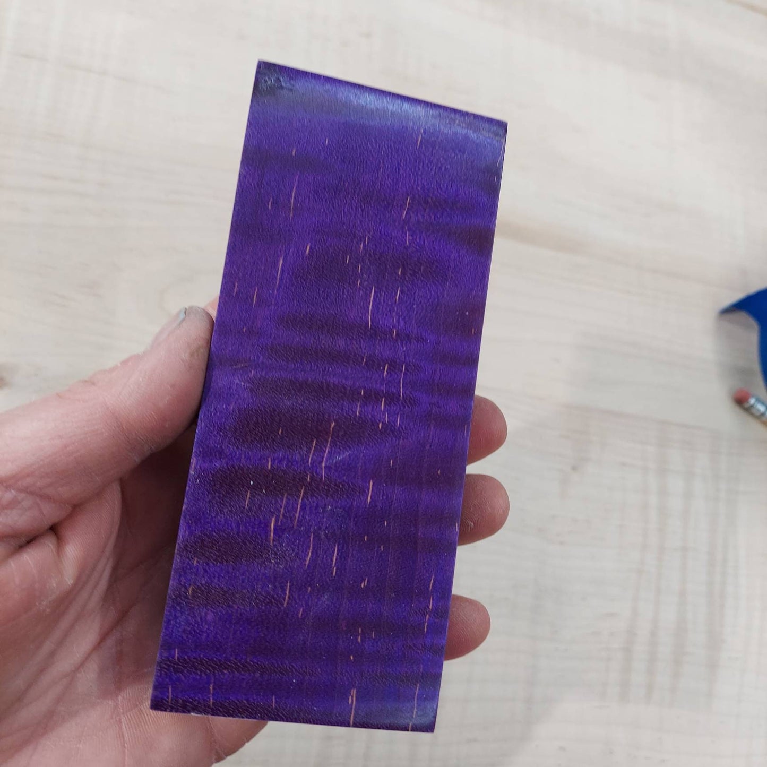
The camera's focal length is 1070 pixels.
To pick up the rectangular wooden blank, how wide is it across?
5.4 cm

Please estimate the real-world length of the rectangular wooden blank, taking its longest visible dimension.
13.2 cm

